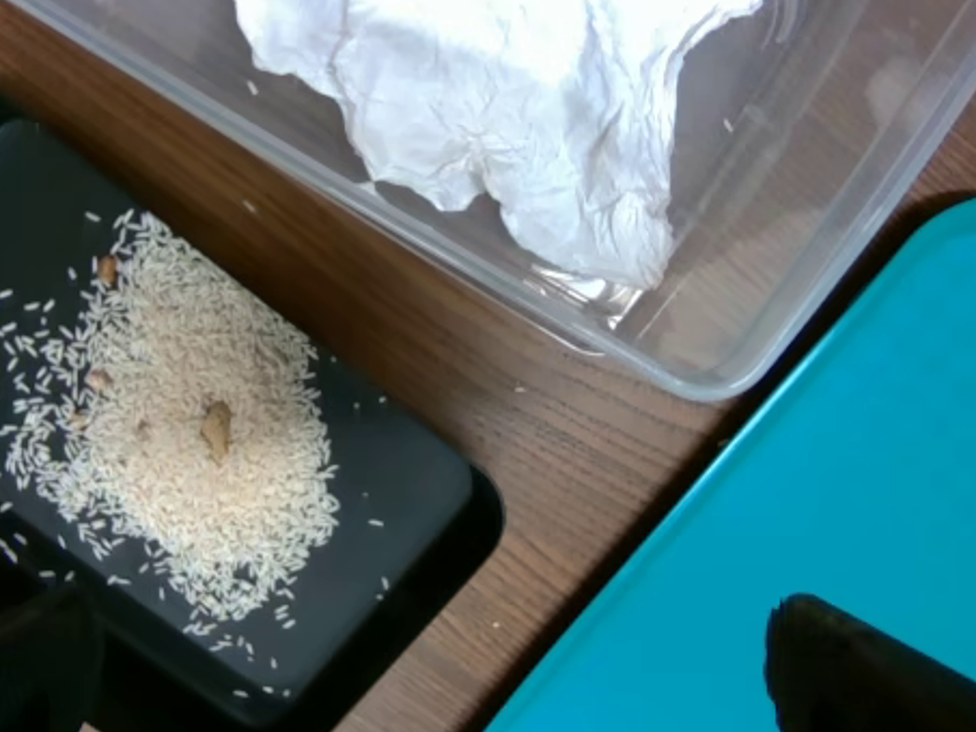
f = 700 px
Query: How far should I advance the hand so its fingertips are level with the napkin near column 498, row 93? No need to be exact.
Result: 22cm
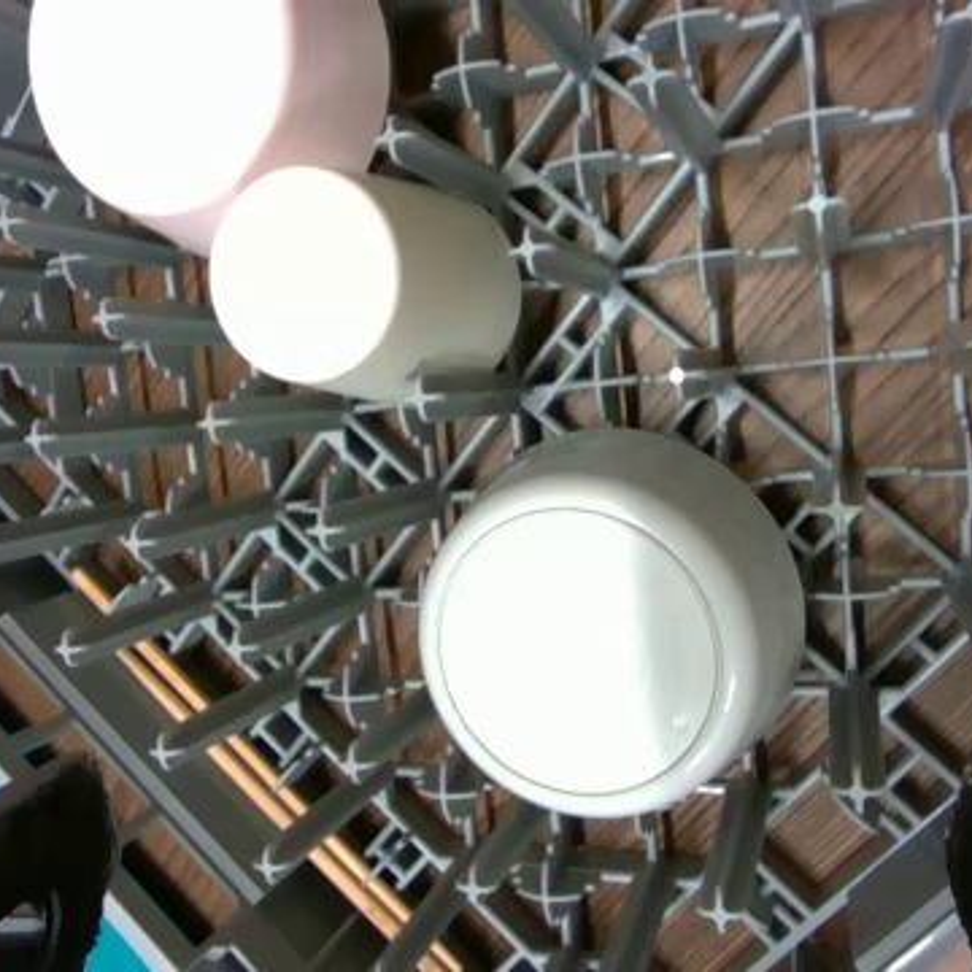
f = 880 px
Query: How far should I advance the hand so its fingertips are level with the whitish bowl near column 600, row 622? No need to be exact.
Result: 13cm
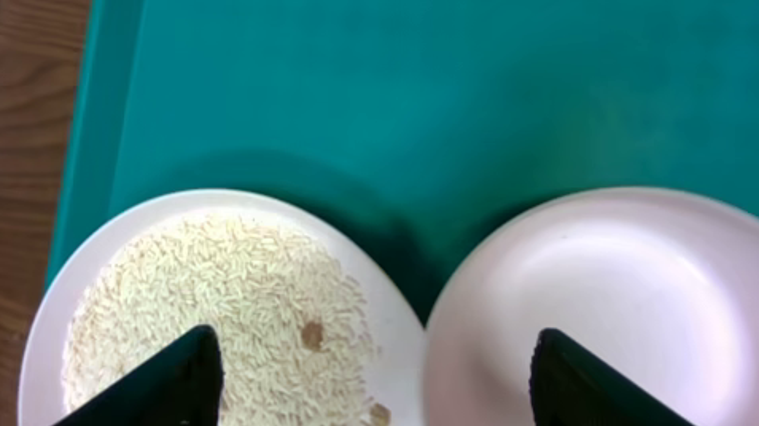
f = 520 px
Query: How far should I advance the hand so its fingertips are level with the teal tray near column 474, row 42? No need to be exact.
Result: 13cm
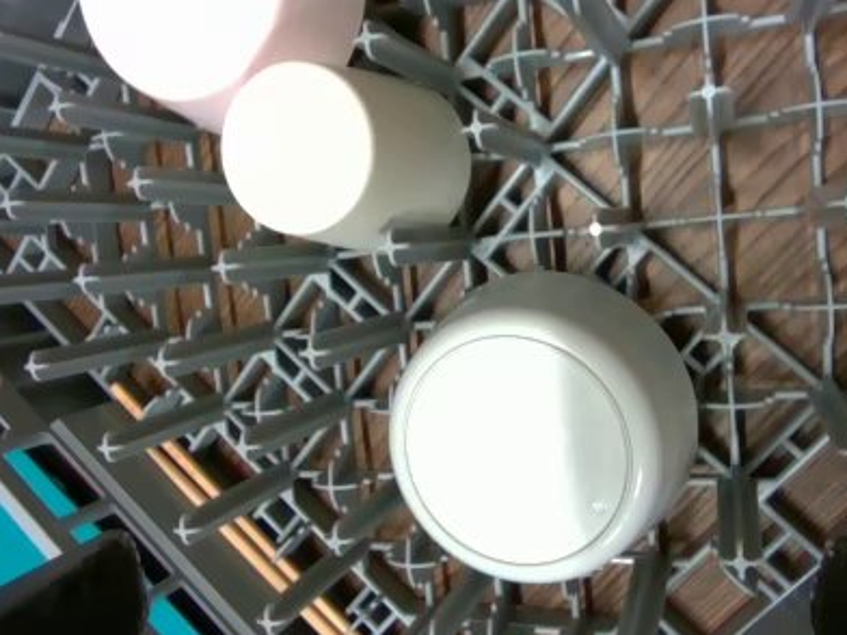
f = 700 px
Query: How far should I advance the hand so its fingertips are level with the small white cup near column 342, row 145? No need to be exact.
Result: 16cm
